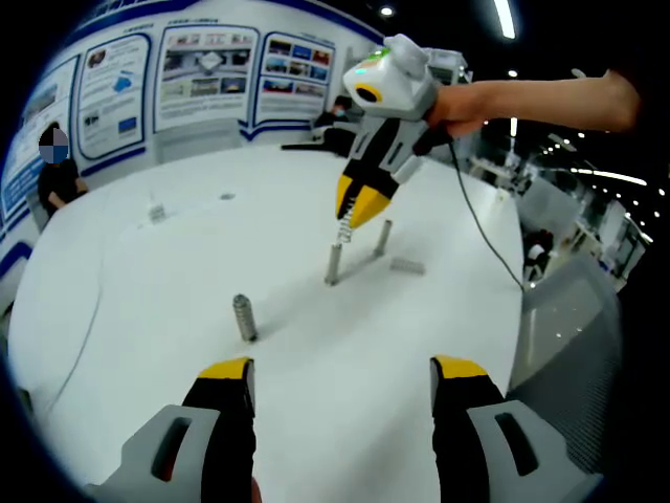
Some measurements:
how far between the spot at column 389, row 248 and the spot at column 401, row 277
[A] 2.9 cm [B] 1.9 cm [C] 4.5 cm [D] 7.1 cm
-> [D]
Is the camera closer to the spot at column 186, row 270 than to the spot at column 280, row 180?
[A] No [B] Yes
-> [B]
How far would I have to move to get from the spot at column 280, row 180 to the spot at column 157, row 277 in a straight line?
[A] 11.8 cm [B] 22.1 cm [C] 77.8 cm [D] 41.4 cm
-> [D]
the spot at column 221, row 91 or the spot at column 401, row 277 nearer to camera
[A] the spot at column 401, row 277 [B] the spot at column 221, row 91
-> [A]
